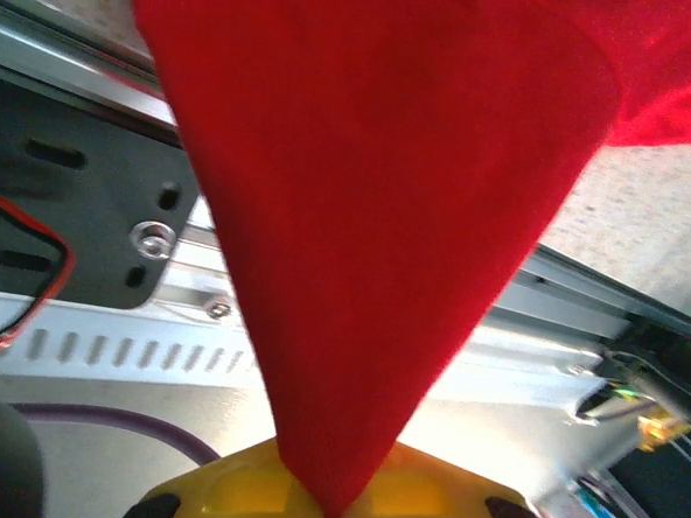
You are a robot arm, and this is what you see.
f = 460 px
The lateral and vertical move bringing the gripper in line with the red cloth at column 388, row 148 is 1.6 centimeters to the right and 4.7 centimeters up.
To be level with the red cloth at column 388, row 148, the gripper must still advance 6.5 centimeters.
